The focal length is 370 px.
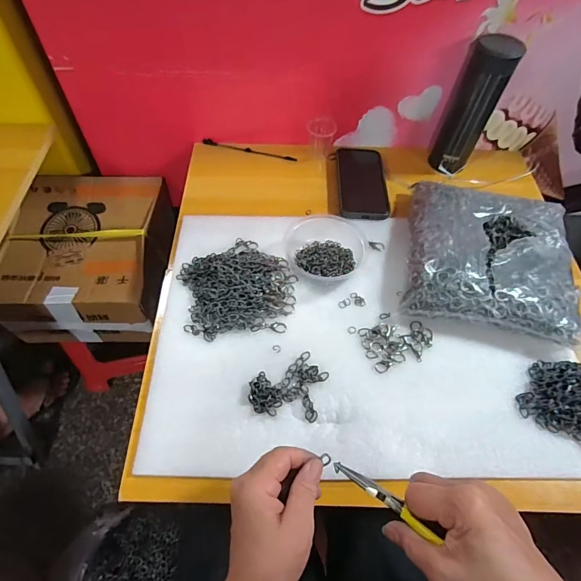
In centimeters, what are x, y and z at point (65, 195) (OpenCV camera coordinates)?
(-46.9, -19.5, 77.0)

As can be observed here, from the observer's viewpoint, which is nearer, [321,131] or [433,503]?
[433,503]

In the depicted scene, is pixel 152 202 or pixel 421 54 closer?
pixel 421 54

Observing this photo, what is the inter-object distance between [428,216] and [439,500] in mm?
404

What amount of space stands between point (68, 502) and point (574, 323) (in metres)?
1.068

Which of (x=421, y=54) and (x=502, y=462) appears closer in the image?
(x=502, y=462)

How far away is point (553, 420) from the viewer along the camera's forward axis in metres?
0.436

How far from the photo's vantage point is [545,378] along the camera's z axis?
0.462m

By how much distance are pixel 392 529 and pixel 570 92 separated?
73.4 cm

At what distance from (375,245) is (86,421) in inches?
34.40

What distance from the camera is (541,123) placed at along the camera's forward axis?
27.66 inches

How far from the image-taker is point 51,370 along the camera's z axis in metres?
1.007

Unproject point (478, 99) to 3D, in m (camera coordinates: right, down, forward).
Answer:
(0.292, -0.295, 0.618)

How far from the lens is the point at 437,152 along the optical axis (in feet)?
2.274

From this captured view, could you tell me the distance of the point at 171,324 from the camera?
487 mm

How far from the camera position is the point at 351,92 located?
2.175 feet

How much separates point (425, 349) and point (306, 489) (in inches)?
10.14

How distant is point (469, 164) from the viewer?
2.464ft

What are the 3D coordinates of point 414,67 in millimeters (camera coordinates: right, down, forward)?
(196, -353, 631)

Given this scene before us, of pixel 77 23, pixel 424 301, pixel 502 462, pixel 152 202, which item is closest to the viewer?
pixel 502 462

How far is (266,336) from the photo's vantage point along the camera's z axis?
48.4 cm

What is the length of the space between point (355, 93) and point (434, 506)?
629 mm

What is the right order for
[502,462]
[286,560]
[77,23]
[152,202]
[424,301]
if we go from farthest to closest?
[152,202]
[77,23]
[424,301]
[502,462]
[286,560]
